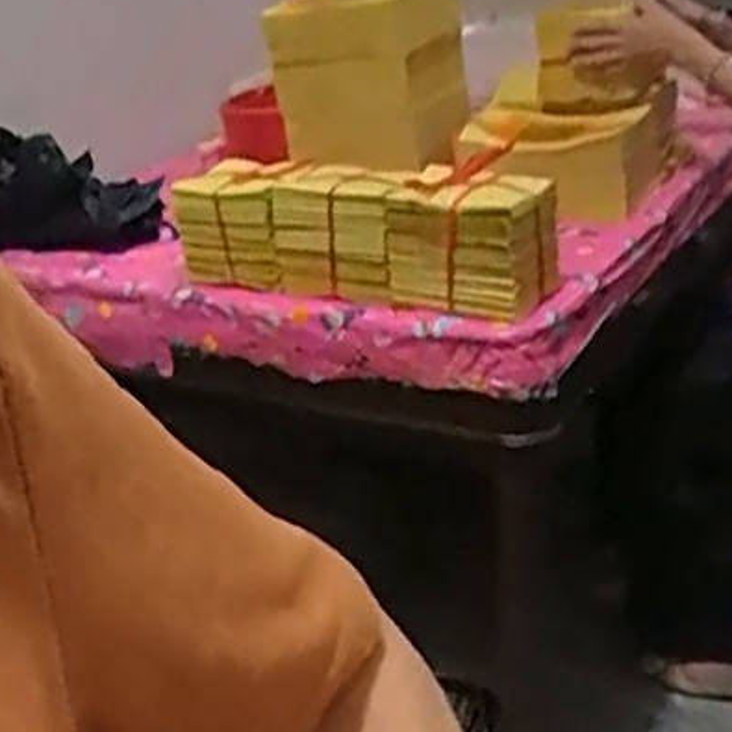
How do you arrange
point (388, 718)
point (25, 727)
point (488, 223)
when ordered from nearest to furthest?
1. point (25, 727)
2. point (388, 718)
3. point (488, 223)

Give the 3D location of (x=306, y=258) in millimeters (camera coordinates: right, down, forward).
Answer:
(-76, -138, 1490)

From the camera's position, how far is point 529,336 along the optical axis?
54.07 inches

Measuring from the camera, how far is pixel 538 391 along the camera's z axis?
1.368 meters

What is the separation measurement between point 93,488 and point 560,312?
1.207 m

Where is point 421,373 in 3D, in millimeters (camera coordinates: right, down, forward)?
(67, 9, 1408)

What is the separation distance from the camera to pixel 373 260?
1.435 m

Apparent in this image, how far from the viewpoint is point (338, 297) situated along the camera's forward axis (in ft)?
4.817

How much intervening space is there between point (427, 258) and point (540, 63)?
0.635 metres

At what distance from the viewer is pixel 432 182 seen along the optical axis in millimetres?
1435

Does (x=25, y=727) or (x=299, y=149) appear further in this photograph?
(x=299, y=149)

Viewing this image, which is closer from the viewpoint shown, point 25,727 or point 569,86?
point 25,727

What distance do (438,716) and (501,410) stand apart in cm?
105.3

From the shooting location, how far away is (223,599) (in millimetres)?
290

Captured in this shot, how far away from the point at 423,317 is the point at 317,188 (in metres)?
0.228

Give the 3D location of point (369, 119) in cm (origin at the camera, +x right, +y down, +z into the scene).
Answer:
(0.5, -35.8, 169.1)

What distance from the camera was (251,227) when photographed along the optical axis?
4.957 feet

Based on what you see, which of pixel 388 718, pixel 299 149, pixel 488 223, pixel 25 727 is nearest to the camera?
pixel 25 727

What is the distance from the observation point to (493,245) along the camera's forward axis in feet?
4.372

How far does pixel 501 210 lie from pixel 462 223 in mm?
50

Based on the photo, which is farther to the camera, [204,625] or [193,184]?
[193,184]

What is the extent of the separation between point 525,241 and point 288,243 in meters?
0.320

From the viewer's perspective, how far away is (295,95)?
1.749 meters
